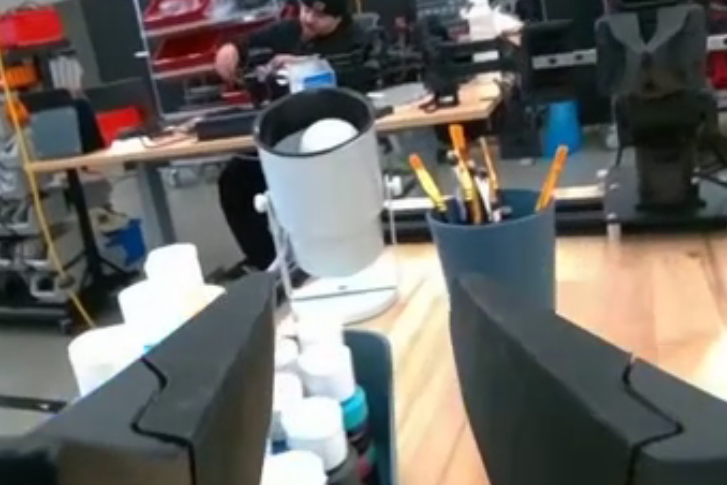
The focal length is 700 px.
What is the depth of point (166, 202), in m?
3.094
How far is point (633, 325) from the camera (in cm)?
52.6
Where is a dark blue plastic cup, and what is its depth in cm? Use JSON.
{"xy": [500, 250], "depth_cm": 44.4}
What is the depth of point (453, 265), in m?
0.467
